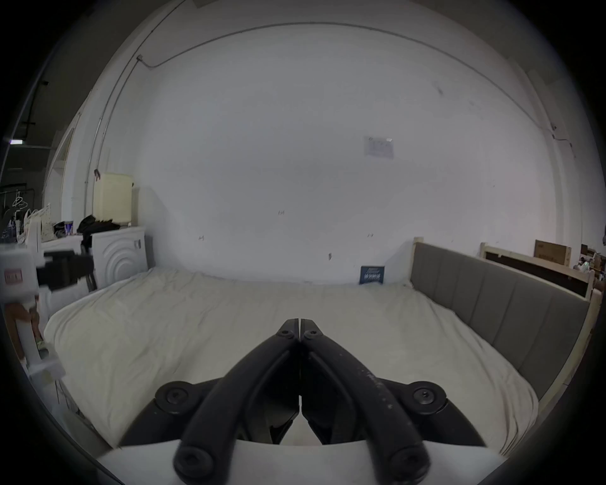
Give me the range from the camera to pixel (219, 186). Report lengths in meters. Approximately 1.202 m.
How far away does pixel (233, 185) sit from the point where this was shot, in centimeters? Roughly 119.5 cm from the viewpoint.
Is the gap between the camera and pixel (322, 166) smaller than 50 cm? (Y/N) N
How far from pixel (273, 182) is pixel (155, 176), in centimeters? 119.8 cm or so.
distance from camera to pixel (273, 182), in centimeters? Pixel (273, 182) sits about 117.4 cm away.
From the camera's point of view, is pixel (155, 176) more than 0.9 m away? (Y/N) Y
